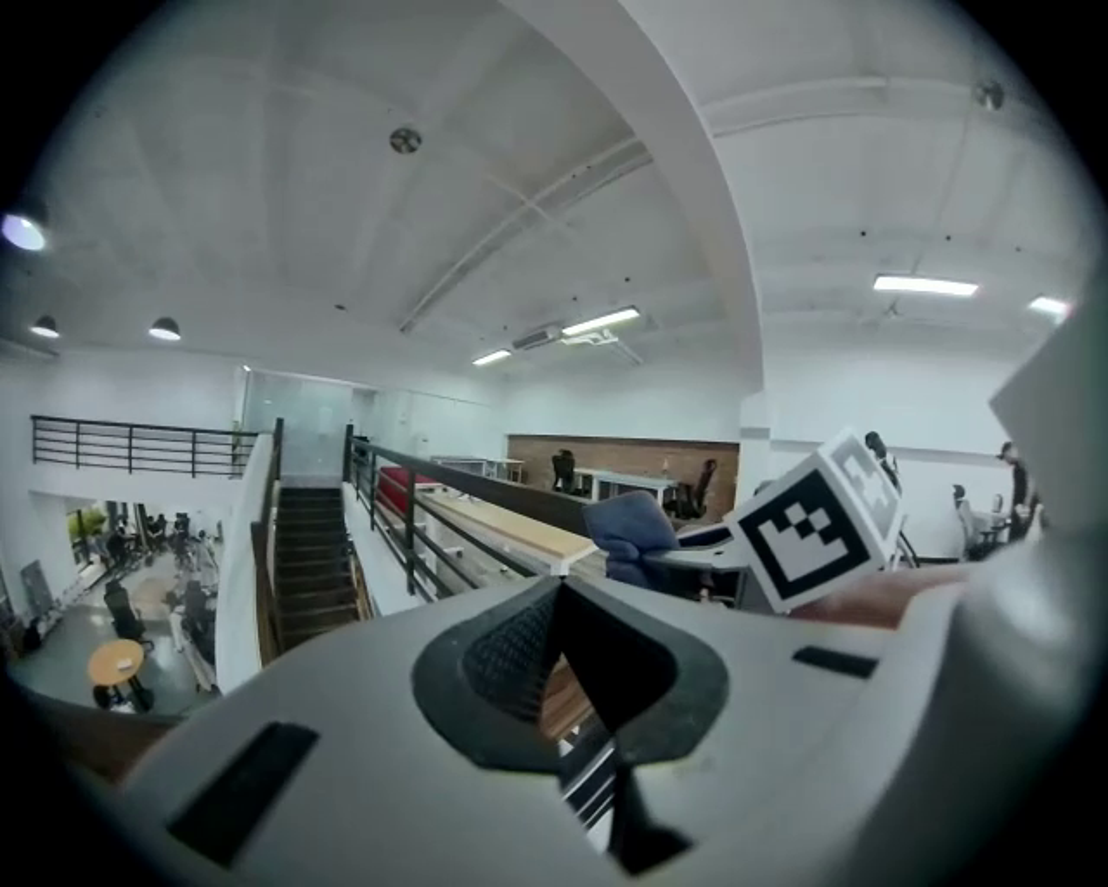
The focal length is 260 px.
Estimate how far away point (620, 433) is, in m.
4.913
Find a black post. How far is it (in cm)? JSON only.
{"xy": [409, 515], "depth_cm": 148.5}
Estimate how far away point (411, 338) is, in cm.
526.7
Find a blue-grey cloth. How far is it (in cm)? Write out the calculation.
Location: (629, 525)
Edge pixels: (607, 555), (671, 527)
Size in the image = √((671 − 607)² + (555 − 527)²) = 70 px
Physical size ≈ 7.4 cm
Distance from the camera = focal length × physical size / size in the image = 260 × 7.4 / 70 = 27.5 cm
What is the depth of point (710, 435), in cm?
384.1
